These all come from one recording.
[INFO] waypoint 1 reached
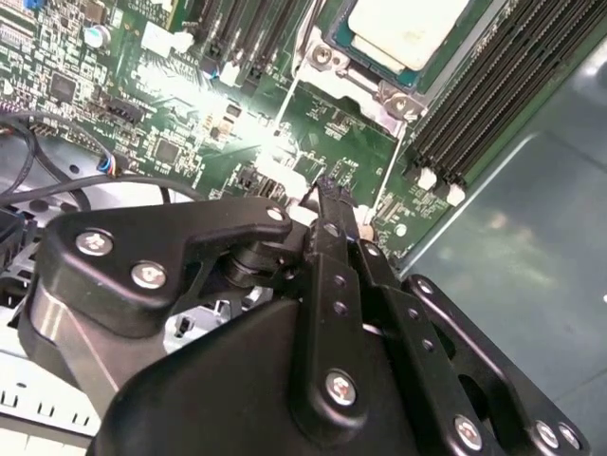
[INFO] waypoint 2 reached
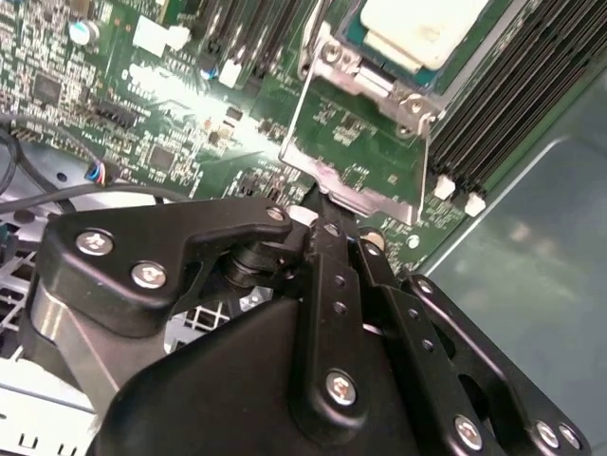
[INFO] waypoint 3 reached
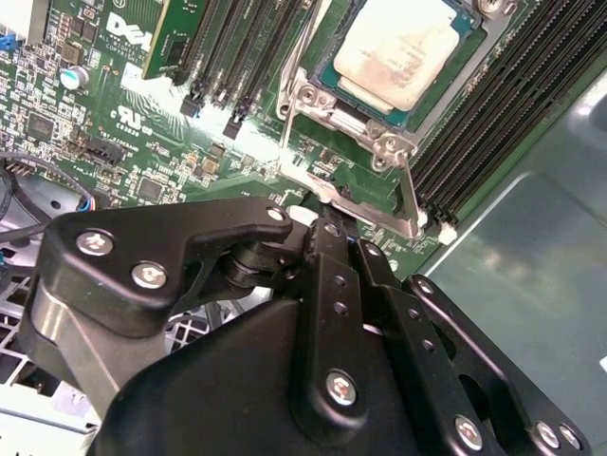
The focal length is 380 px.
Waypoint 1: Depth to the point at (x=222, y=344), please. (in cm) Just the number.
6.7

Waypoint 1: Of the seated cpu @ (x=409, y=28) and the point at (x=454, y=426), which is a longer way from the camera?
seated cpu @ (x=409, y=28)

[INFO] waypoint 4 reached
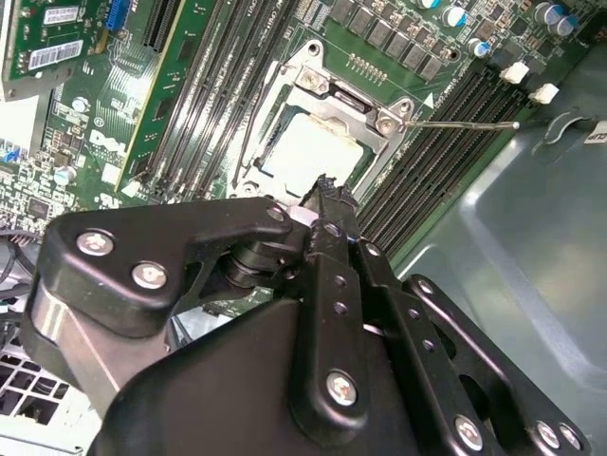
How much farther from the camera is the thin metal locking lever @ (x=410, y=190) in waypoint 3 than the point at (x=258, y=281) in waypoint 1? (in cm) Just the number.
7.4

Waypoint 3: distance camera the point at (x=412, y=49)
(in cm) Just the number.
15.9

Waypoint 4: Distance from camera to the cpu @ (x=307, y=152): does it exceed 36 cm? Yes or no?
No

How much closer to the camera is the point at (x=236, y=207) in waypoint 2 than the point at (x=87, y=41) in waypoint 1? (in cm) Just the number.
6.2

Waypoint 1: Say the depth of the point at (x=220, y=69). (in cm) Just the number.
17.1

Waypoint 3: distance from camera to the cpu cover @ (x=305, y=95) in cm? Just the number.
17.1

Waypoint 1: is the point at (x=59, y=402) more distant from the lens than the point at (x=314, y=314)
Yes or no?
Yes

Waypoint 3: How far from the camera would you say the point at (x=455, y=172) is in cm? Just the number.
19.7

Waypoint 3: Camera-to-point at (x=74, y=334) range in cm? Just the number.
6.6

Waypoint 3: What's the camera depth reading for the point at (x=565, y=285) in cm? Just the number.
14.8

